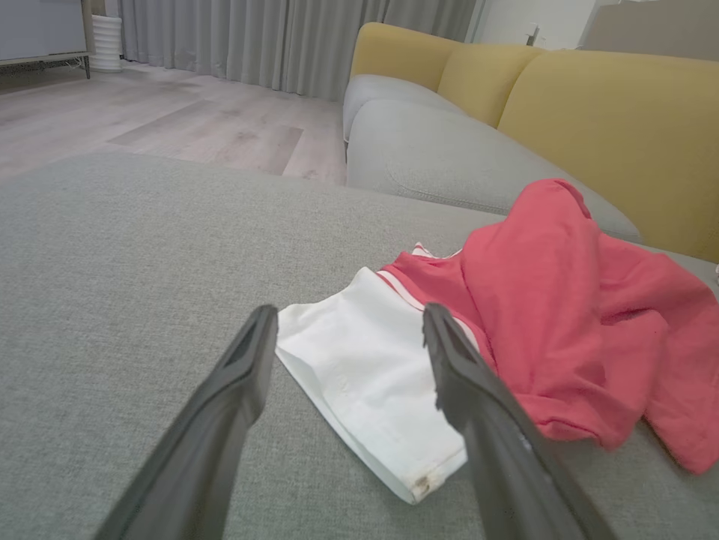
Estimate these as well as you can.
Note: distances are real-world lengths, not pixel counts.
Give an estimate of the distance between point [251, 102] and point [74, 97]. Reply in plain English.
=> distance from point [251, 102] to point [74, 97] is roughly 1.14 meters
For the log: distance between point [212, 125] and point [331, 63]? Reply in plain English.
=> Between point [212, 125] and point [331, 63], the distance is 1.85 meters.
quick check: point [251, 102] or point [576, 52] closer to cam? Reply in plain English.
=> Looking at point [251, 102] and point [576, 52], the camera sits closer to point [576, 52].
